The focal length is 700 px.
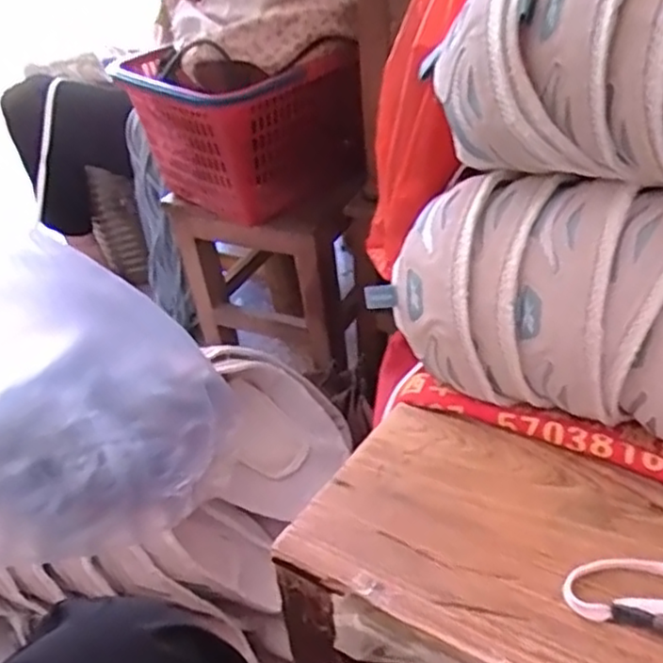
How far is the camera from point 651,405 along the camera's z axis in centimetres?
41.7

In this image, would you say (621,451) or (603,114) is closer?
(603,114)

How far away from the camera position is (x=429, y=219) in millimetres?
480

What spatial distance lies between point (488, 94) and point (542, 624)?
29.6 centimetres

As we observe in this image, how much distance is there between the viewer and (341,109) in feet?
2.613

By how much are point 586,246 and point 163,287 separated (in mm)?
988

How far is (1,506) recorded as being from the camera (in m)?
0.636

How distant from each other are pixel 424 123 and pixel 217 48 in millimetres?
326

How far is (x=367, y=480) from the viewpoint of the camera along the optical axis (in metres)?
0.456

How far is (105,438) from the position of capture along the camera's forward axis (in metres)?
0.618

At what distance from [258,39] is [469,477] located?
547 millimetres

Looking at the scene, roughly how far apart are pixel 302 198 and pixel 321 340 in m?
0.201

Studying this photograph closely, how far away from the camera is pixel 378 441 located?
0.488 m

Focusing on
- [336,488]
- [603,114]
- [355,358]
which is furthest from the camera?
[355,358]

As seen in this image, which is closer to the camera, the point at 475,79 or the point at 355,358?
the point at 475,79

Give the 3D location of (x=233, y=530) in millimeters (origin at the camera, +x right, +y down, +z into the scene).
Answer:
(-111, 226, 788)

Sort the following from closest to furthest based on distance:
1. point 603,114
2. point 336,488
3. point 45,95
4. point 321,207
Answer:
point 603,114 → point 336,488 → point 321,207 → point 45,95

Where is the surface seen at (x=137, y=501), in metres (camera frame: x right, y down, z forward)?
(-0.181, 0.158, 0.647)

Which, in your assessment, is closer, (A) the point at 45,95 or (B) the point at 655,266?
(B) the point at 655,266

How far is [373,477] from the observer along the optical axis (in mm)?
457

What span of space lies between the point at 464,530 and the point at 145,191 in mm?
981

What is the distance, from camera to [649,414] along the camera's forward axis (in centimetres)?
42.4

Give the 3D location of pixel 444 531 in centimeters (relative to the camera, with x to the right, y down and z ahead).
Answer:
(6.8, 12.1, 42.1)
